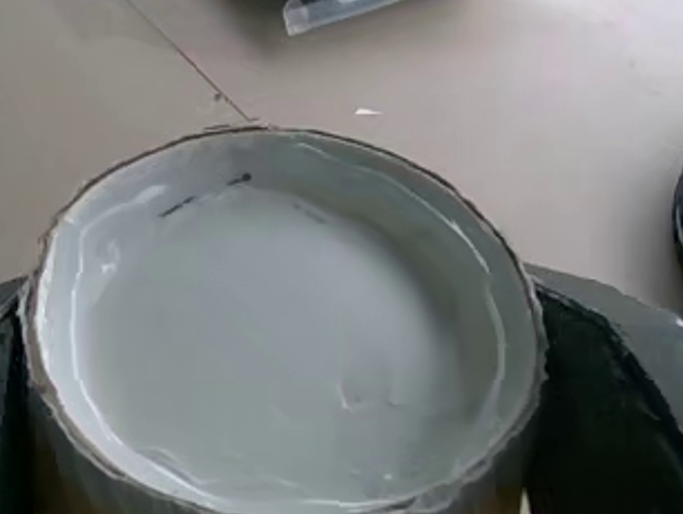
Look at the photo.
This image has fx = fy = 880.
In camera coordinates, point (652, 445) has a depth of 0.072 meters.
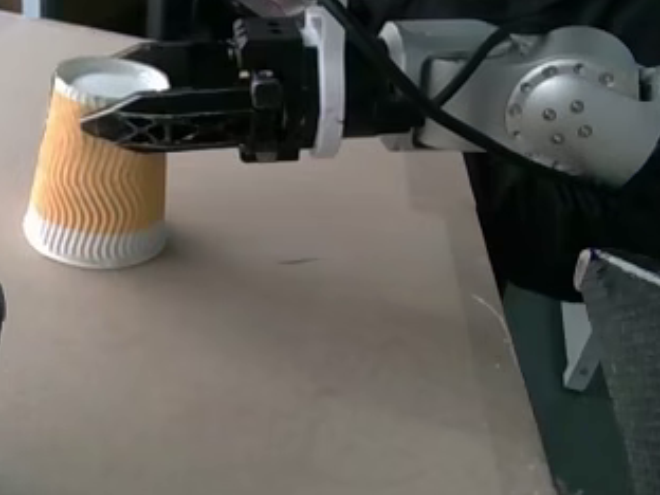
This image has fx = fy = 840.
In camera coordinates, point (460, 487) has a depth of 0.318 meters.
